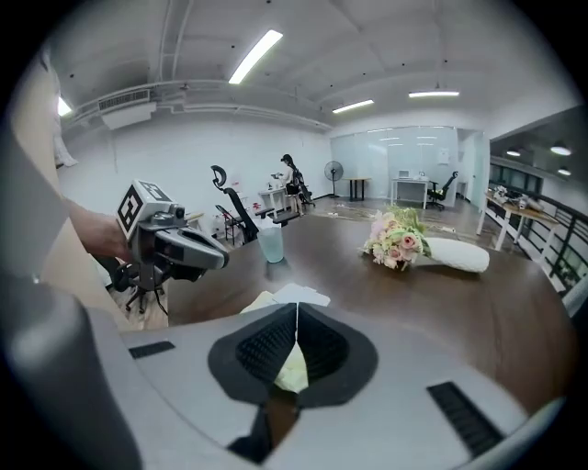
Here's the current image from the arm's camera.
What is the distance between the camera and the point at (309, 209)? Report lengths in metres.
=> 4.19
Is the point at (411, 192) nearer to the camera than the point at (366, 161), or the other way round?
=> point at (411, 192)
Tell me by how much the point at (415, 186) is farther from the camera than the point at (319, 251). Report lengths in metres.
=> 2.80
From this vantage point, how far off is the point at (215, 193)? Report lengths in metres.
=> 2.86
